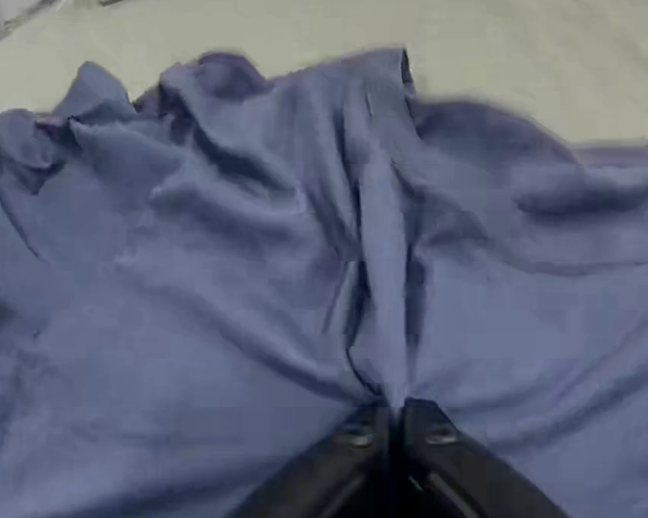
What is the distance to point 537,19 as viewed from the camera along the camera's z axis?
22.4 centimetres

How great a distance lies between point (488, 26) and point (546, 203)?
0.141 meters

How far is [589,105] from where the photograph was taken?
177mm

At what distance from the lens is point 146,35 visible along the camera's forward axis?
27.9cm

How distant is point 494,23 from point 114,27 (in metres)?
0.297

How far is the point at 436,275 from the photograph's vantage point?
0.444 feet

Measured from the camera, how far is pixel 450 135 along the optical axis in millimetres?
173

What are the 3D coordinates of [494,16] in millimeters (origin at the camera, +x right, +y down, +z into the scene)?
(105, -154, 230)

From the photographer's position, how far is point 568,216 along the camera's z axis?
0.150 meters

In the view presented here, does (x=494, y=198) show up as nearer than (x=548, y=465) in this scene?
No

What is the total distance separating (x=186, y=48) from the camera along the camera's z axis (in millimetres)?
252

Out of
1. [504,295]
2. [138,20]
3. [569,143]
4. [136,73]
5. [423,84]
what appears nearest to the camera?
[504,295]

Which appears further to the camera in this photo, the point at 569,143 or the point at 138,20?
the point at 138,20

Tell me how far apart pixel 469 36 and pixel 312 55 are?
0.093m

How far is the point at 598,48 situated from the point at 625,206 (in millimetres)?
132

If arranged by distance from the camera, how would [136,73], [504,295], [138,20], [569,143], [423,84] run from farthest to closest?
[138,20], [136,73], [423,84], [569,143], [504,295]

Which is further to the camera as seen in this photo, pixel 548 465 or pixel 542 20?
pixel 542 20

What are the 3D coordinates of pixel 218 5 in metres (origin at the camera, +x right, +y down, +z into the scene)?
(-0.086, -0.188, 0.286)

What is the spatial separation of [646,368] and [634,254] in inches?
1.68

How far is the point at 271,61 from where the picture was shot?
0.227 m

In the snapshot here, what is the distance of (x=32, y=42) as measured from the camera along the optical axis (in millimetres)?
332

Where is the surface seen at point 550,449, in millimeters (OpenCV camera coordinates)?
(63, 57, 107)

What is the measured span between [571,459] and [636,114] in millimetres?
171
